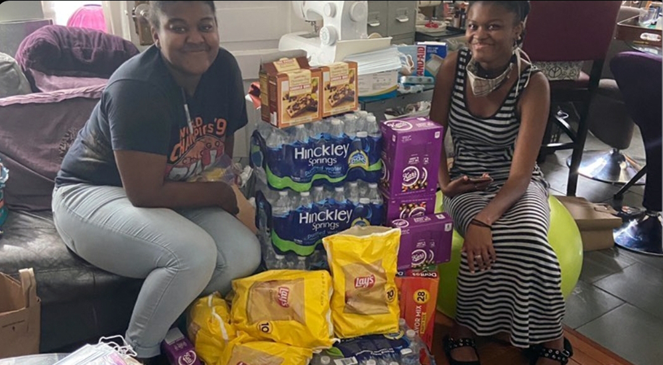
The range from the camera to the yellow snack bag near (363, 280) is 286 cm.
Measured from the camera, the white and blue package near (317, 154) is 289 cm away.
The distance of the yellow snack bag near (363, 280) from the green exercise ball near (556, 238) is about 75 cm.
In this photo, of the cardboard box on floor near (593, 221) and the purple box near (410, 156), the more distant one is the cardboard box on floor.
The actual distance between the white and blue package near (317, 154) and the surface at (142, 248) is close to 63 cm.
